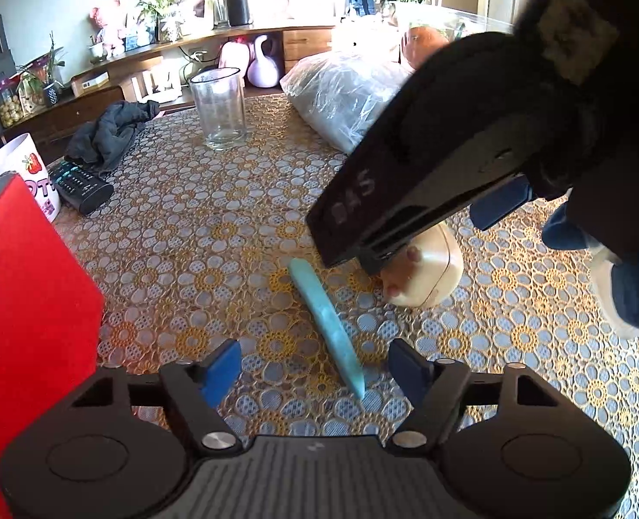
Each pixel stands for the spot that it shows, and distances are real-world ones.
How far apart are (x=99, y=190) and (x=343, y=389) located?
0.28 m

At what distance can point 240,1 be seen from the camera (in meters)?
1.18

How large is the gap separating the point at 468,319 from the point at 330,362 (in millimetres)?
85

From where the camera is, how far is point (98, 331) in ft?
0.55

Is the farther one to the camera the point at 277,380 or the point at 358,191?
the point at 277,380

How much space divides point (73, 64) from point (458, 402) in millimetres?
2336

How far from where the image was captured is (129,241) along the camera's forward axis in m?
0.23

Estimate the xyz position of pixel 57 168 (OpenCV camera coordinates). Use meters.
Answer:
(-0.331, -0.118, 0.300)

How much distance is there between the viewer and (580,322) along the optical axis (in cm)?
16.5

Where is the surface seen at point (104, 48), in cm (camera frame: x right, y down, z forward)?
(-118.4, -118.4, 121.9)

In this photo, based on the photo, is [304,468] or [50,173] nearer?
[304,468]

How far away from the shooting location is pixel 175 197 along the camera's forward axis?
26.3cm

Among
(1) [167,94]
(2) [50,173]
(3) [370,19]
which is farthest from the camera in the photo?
(1) [167,94]

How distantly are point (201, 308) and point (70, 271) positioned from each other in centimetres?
8.5

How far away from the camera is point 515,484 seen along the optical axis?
3.9cm

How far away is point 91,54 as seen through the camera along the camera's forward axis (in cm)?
120.7

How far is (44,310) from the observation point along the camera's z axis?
11.6cm

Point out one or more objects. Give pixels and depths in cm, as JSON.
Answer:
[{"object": "teal stick", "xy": [329, 324], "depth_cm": 16.4}]
